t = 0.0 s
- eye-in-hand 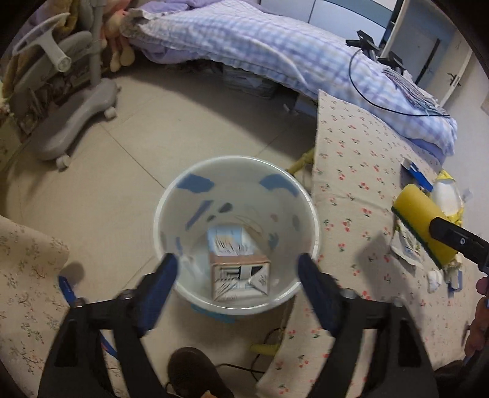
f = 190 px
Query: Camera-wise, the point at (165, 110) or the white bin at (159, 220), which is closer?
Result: the white bin at (159, 220)
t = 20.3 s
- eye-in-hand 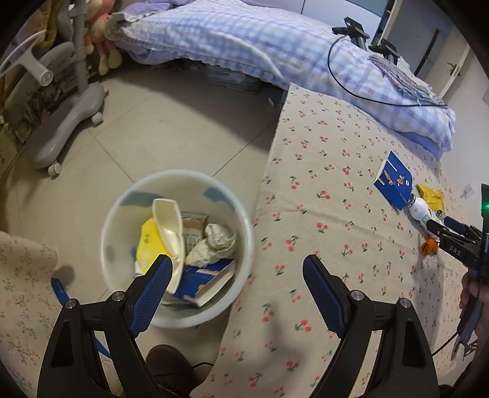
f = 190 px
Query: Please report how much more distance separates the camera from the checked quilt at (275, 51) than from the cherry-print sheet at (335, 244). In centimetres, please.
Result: 19.3cm
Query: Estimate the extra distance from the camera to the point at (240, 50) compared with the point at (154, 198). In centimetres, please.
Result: 17.9cm
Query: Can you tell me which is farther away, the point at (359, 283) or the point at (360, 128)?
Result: the point at (360, 128)
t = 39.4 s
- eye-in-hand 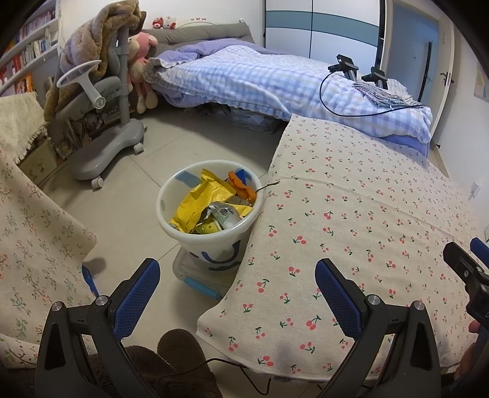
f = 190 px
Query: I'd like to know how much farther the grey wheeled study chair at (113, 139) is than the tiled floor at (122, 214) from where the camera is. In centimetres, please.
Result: 22.3cm
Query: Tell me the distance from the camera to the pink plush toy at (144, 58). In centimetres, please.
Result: 98.2cm
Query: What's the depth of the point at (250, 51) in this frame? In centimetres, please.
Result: 106.2cm
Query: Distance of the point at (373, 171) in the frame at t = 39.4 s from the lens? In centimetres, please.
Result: 33.0cm
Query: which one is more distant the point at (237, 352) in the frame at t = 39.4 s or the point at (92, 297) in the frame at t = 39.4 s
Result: the point at (92, 297) in the frame at t = 39.4 s
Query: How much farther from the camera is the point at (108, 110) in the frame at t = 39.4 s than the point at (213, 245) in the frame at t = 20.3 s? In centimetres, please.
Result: 86.6cm
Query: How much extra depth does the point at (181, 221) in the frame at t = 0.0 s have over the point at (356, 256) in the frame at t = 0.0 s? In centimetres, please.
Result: 7.3cm
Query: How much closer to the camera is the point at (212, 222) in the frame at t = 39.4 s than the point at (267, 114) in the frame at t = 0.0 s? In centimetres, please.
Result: 47.5cm
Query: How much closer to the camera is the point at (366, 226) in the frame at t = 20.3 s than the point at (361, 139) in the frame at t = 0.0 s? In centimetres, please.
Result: 8.3cm
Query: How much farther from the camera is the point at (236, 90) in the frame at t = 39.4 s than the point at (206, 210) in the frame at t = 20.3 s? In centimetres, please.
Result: 43.2cm
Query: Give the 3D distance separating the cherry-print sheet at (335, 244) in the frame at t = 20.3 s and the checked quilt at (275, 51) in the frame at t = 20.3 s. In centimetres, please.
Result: 51.2cm
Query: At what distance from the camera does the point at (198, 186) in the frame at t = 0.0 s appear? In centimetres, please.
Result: 24.3cm
